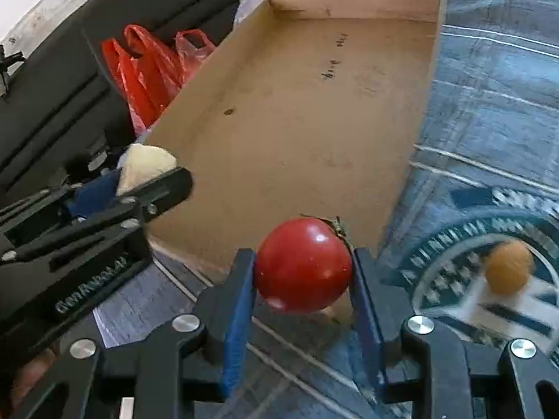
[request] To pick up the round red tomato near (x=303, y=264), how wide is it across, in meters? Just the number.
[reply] 0.03
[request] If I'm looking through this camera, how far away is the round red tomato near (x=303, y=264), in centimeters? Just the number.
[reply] 10
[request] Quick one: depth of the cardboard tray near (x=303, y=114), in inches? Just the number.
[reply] 11
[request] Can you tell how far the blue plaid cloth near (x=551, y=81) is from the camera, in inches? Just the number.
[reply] 8
